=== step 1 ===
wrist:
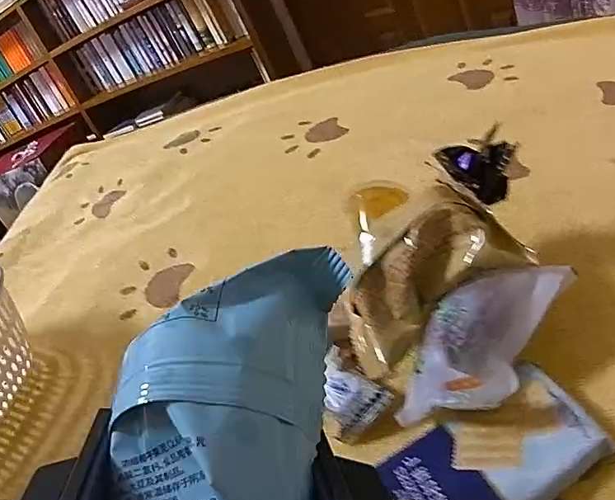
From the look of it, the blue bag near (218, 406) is 8.8 cm from the camera.
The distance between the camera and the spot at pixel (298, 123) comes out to 47.3 cm.
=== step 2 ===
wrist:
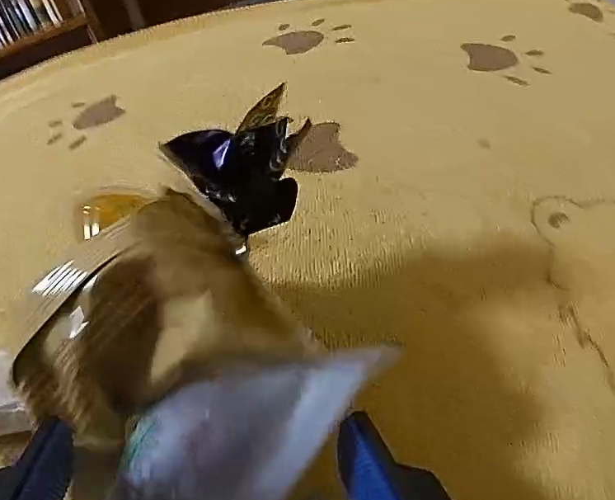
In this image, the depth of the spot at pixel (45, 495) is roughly 8.2 cm.
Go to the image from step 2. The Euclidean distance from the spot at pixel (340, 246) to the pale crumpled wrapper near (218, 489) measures 11.6 cm.
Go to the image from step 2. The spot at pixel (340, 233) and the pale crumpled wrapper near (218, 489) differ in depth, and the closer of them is the pale crumpled wrapper near (218, 489).
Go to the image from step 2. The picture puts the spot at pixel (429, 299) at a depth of 17.3 cm.
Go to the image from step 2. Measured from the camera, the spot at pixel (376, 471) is 9.1 cm away.
